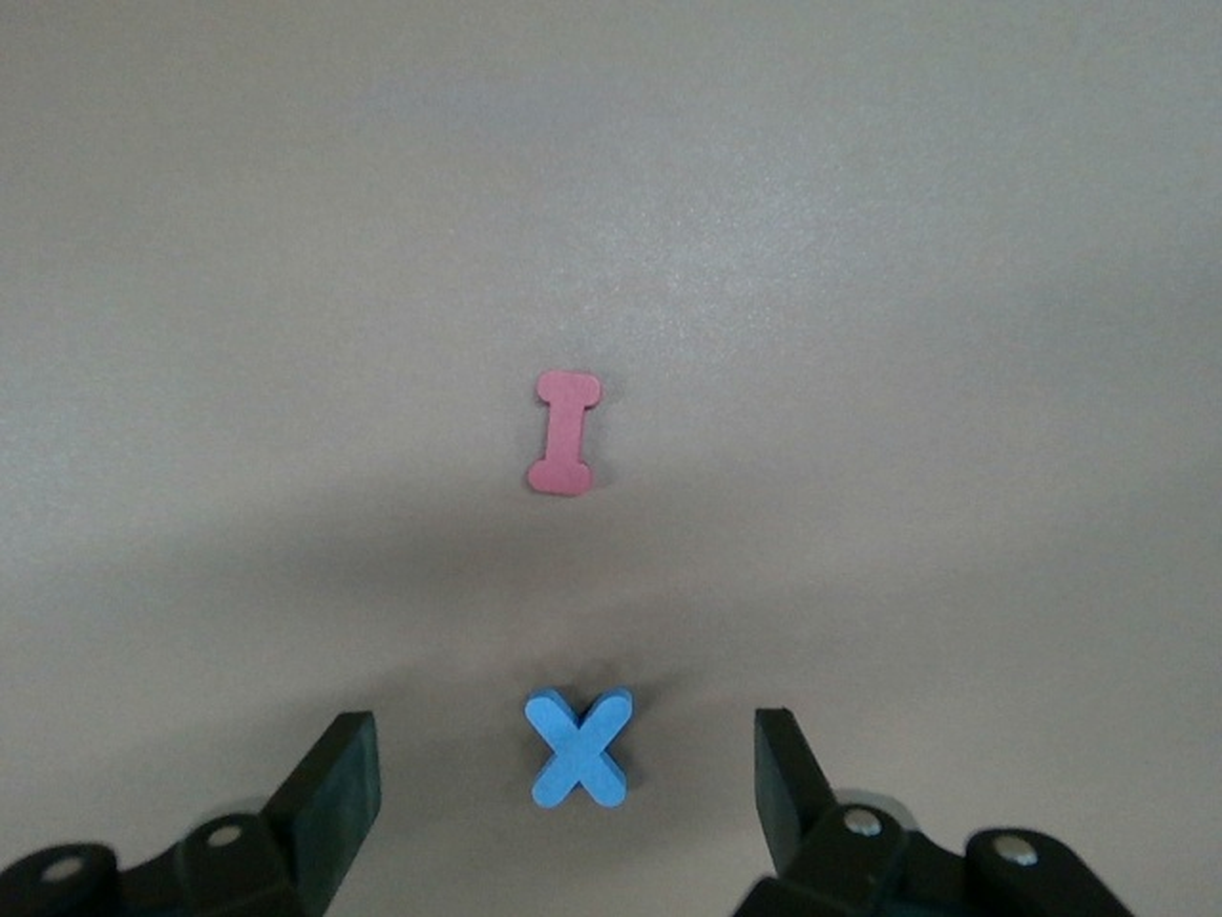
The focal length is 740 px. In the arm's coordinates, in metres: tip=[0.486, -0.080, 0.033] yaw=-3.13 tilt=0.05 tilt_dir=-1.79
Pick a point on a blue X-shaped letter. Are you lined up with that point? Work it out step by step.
Blue X-shaped letter: pixel (583, 763)
Spot straight below the gripper: (572, 666)
Gap right in the image ≈ 0.003 m
Gap up in the image ≈ -0.025 m
Image right, in the arm's axes = (cos(yaw), sin(yaw)) = (cos(-3.13), sin(-3.13)) = (-1.000, -0.012)
Image up, in the arm's axes = (-sin(yaw), cos(yaw)) = (0.012, -1.000)
Move = gap right · image right + gap up · image up = 0.003 · (-1.000, -0.012) + (-0.025) · (0.012, -1.000) = (-0.003, 0.025) m
New position = tip + move = (0.486, -0.080) + (-0.003, 0.025) = (0.483, -0.055) m
Length of the move = √((-0.003)² + 0.025²) = 0.025 m
Lined up (within 0.02 m)? 0.025 ≥ 0.02, so no
